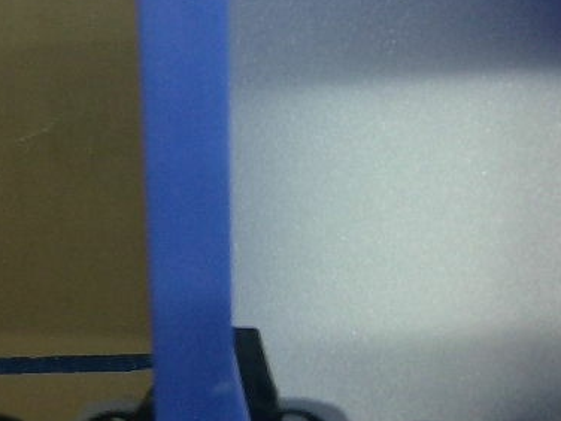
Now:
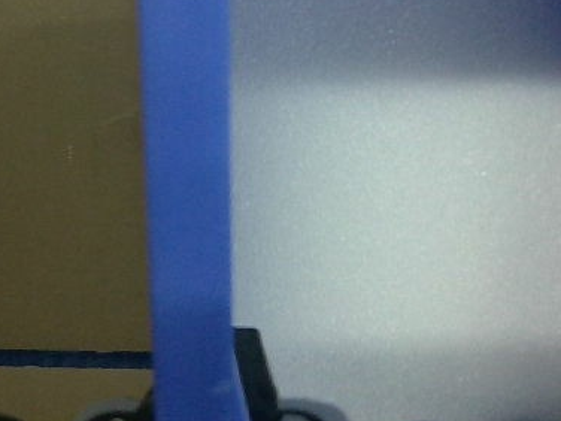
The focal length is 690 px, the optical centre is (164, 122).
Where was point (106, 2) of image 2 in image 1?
[20, 25]
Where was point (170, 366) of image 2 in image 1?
on the gripper
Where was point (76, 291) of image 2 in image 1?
[7, 301]
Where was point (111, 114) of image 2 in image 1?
[30, 131]
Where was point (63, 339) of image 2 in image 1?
out of view
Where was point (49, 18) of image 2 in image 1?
out of view
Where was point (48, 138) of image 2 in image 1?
out of view
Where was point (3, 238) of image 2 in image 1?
out of view
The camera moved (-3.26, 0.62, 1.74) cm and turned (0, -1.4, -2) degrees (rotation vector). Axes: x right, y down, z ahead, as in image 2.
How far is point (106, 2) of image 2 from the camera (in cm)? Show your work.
Same point in image 1: (20, 25)
Lens distortion: small
Without the rotation = (20, 25) rotated by (0, 1.4, 2) degrees = (41, 21)
Shift in x = 41 - 106 = -65 px
Pixels from centre = 41 - 164 = -123 px
Depth = (focal length * move right - pixels from centre * move ahead) / shift = (690 * (-3.26) - (-123) * 1.74) / (-65) = (-2249.4 - (-214.02)) / (-65) = -2035.38 / (-65) = 31.3 cm
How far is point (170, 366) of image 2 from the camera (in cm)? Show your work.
Same point in image 1: it moves with the camera, so can't triangulate
Depth ~ 10.0 cm
